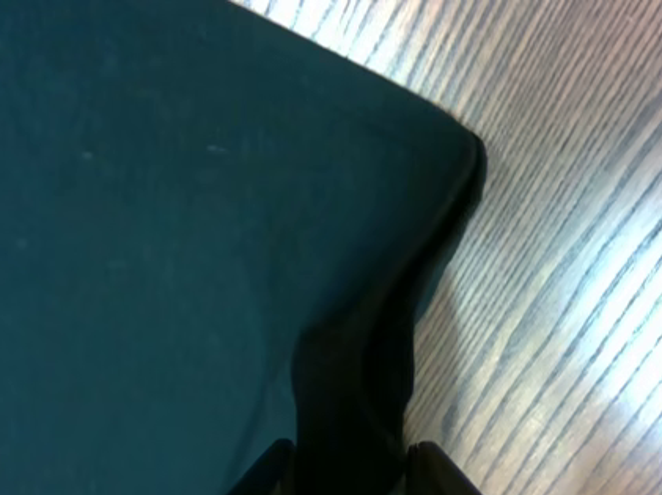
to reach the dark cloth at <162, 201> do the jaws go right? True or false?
False
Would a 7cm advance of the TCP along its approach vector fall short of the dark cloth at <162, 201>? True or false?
True
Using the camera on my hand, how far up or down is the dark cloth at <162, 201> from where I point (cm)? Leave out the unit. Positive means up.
0.9
